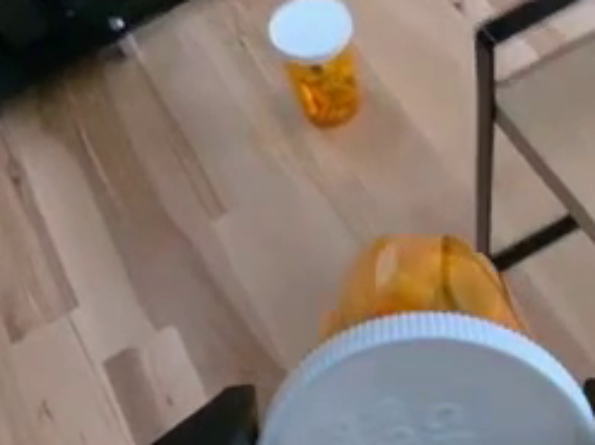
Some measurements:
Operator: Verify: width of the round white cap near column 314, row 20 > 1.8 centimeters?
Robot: Yes.
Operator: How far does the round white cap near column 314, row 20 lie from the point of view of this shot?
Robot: ~42.6 centimeters.
